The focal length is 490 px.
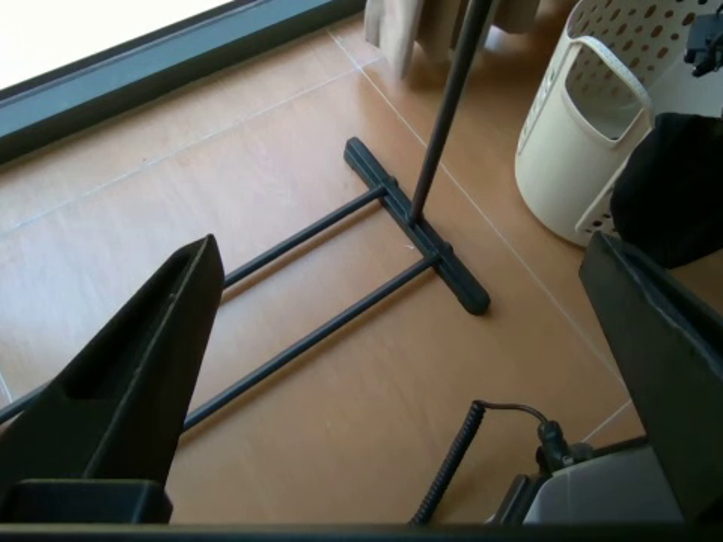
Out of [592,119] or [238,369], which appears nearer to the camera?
[238,369]

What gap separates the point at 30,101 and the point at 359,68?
0.631 metres

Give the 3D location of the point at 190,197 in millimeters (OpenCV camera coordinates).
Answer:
(-320, -136, 925)

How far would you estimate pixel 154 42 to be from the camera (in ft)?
3.180

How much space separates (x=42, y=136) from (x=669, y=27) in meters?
1.143

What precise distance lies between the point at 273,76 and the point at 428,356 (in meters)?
0.664

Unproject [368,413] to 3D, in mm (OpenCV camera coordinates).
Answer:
(9, 226, 786)

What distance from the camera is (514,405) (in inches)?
31.60

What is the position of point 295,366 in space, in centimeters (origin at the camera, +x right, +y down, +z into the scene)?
(-10.8, 15.6, 81.0)

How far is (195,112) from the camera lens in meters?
0.998

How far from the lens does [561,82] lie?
68.6 cm

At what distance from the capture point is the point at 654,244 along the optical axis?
672 millimetres

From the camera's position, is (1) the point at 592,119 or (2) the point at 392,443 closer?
(2) the point at 392,443

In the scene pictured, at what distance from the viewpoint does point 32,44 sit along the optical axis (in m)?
0.888

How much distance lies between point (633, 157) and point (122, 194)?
33.16 inches

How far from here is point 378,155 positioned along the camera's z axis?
98.3 cm

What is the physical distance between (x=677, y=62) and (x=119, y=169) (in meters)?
1.051

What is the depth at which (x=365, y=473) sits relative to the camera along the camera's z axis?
0.752m

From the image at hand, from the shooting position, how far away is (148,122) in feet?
3.223

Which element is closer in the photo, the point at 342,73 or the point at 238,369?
the point at 238,369

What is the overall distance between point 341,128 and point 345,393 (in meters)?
0.527
